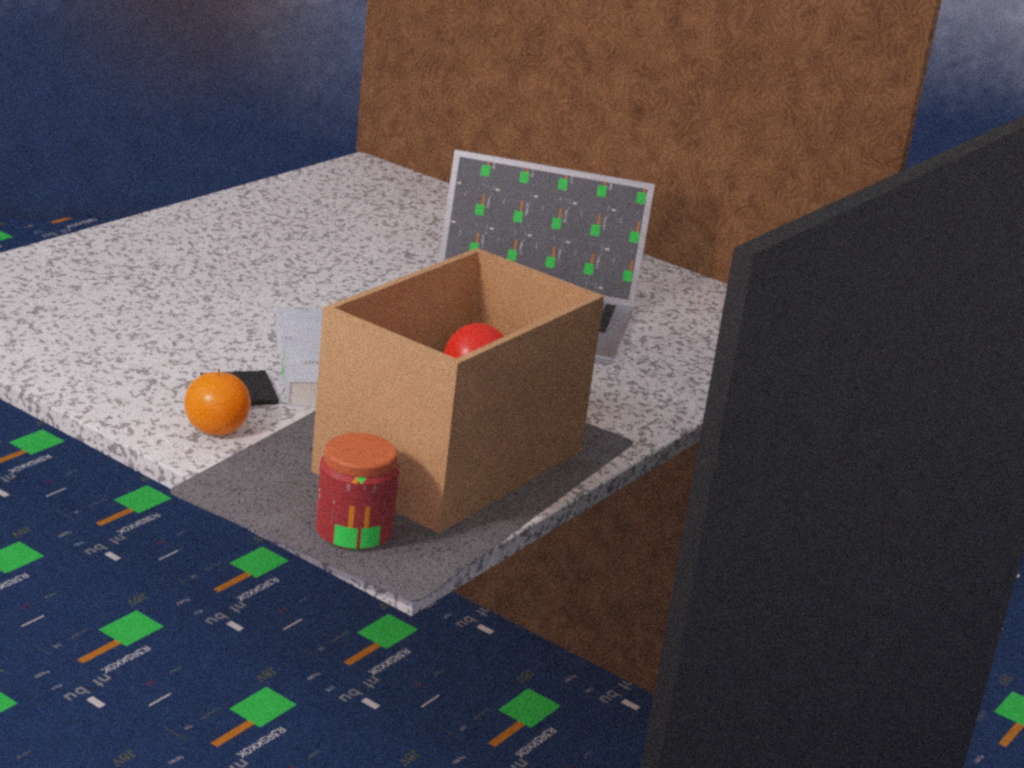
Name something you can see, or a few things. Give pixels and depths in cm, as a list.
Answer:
- jar (357, 491): 193.1 cm

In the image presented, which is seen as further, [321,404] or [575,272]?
[575,272]

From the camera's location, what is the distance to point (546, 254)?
8.832 feet

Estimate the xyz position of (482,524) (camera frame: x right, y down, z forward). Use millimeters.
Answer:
(-35, 167, 2055)

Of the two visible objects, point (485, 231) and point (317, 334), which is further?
point (485, 231)

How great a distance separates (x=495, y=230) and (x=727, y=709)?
3.485 ft

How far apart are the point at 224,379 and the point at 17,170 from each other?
2981 millimetres

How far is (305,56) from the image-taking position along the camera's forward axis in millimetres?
4989

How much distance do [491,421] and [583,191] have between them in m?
0.725

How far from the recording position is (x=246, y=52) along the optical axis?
4932 millimetres

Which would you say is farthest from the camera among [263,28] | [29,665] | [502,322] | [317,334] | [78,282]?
[263,28]

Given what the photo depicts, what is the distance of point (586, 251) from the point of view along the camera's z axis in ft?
8.793

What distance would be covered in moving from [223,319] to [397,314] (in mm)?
449

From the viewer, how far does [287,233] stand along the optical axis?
2831 millimetres

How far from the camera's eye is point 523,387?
6.794 feet

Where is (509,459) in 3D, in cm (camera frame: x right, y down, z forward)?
(-0.3, 9.2, 210.3)

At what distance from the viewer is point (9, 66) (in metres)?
4.754

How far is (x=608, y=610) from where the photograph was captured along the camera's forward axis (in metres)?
3.209
